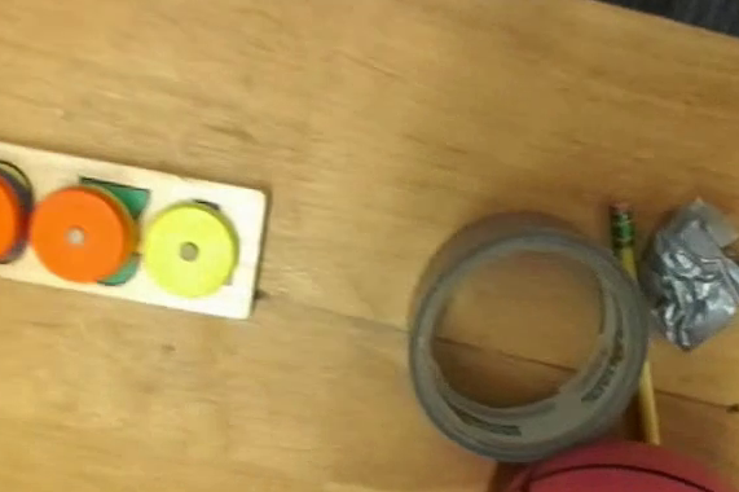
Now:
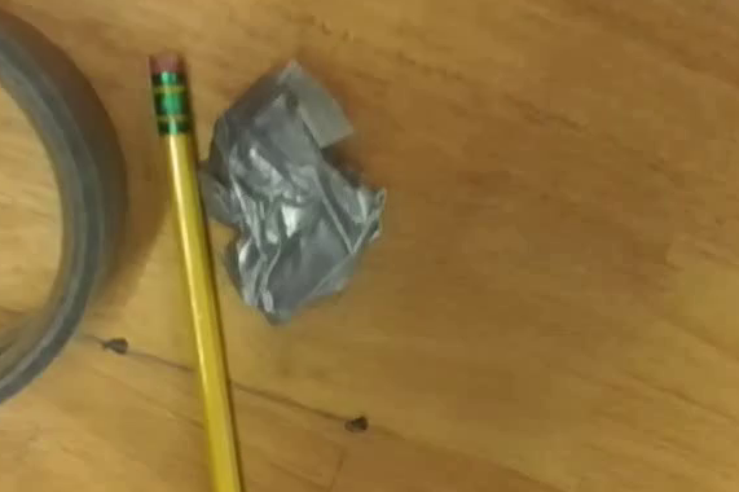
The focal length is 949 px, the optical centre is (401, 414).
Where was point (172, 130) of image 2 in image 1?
[625, 245]
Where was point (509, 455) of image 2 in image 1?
out of view
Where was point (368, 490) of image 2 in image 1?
out of view
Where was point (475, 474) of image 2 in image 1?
out of view
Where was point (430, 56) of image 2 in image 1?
out of view
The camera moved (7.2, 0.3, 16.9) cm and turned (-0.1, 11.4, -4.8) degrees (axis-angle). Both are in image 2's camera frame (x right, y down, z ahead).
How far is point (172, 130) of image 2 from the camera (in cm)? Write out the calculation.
In image 1: (625, 245)
Lens distortion: small
With the camera's turn undone = (625, 245) rotated by (0.1, -11.4, 4.8) degrees = (445, 259)
Disparity in x = 445 - 172 = 273 px
Pixels from centre = 445 - 401 = 44 px
Depth = (focal length * move right - pixels from centre * move ahead) / disparity = (949 * 7.2 - 44 * 16.9) / 273 = (6832.8 - 743.6) / 273 = 6089.2 / 273 = 22.3 cm
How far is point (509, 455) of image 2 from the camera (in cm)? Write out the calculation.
In image 1: out of view, so can't triangulate
Depth ≈ 27.4 cm
